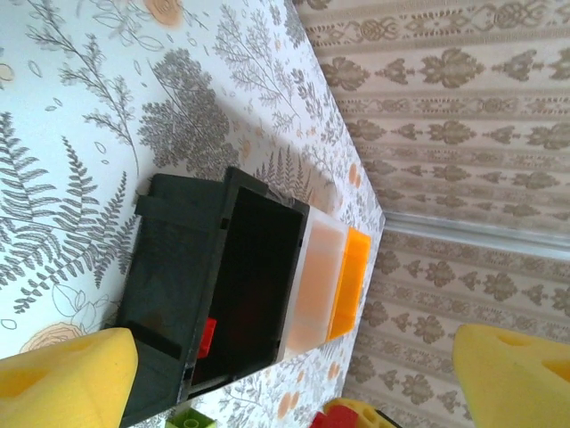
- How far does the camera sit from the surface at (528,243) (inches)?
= 32.0
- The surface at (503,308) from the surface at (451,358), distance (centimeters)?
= 16.7
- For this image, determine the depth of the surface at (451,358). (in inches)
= 31.8
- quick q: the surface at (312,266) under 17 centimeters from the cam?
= Nope
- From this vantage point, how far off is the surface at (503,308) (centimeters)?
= 80.0
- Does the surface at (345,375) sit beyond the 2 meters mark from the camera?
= Nope
